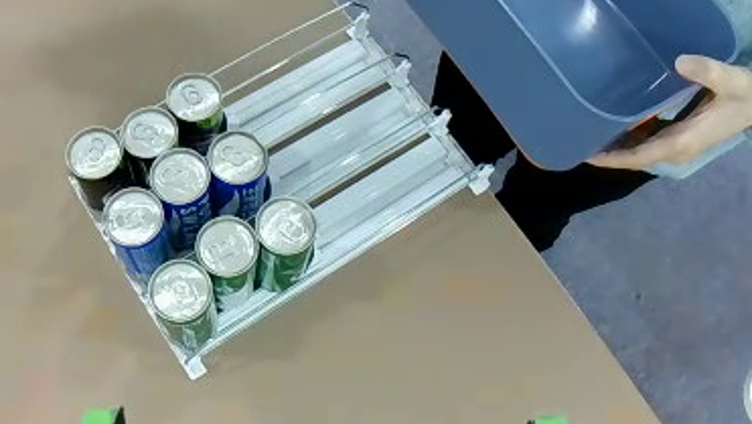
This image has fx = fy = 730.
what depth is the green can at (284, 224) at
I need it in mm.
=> 604 millimetres, roughly.
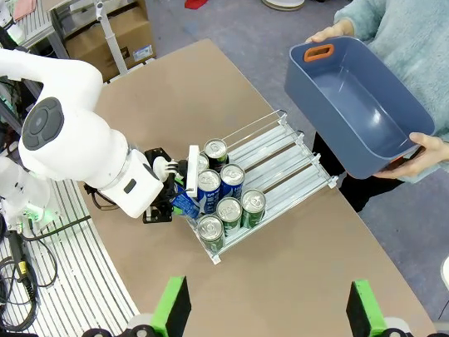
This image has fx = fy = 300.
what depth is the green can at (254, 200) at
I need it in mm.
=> 605 millimetres, roughly.
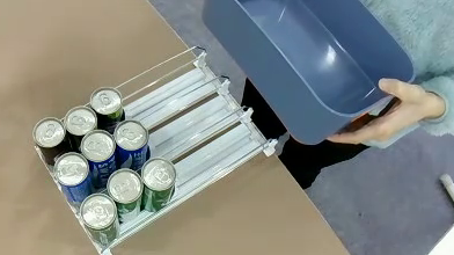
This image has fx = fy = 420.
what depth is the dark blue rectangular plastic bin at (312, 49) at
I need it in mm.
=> 603 millimetres, roughly.
